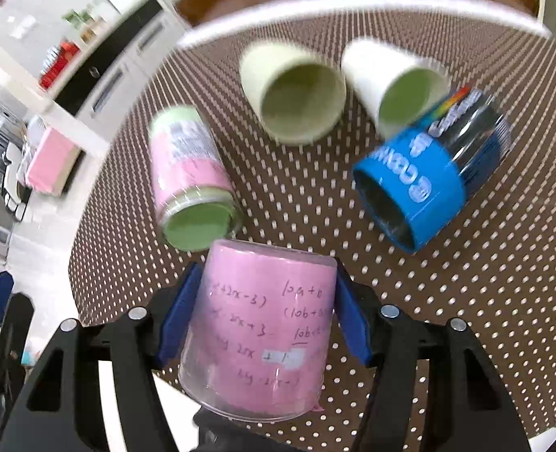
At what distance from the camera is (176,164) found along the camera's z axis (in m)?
0.19

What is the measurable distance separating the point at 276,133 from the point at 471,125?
155 mm

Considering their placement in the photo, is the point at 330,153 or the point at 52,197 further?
the point at 52,197

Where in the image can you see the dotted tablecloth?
[465, 315]

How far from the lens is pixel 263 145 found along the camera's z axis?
0.25 m

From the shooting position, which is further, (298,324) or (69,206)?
(69,206)

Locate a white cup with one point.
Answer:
[392,80]

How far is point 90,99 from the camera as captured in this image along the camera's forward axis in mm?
786

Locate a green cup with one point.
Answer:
(295, 92)

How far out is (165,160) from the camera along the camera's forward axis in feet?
0.64

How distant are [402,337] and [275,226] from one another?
0.16m

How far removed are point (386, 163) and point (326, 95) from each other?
0.10m

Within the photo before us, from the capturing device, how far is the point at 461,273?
149 millimetres

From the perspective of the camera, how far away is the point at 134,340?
0.203 feet

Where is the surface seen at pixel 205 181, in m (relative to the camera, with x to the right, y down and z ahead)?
(-0.054, -0.033, 0.181)

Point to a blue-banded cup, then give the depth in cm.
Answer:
(432, 177), 11.6 cm

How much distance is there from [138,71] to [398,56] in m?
1.34

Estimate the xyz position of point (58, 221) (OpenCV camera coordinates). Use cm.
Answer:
(-220.5, 2.3, 180.9)

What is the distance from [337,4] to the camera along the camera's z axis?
306mm

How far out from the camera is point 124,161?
0.35 metres

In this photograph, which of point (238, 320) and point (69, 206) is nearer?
point (238, 320)

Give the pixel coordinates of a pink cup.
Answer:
[258, 331]
